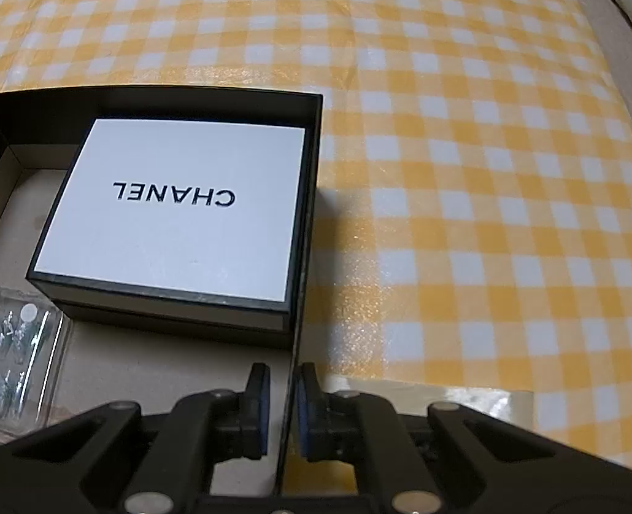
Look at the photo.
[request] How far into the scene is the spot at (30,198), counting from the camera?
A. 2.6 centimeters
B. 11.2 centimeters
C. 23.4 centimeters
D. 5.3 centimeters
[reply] C. 23.4 centimeters
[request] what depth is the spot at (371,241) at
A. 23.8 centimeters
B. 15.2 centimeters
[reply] A. 23.8 centimeters
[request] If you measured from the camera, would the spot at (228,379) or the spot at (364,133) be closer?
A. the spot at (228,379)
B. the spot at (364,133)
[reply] A. the spot at (228,379)
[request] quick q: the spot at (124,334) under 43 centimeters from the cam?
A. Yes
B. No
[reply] A. Yes
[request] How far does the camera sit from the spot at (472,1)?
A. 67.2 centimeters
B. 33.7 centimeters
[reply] B. 33.7 centimeters
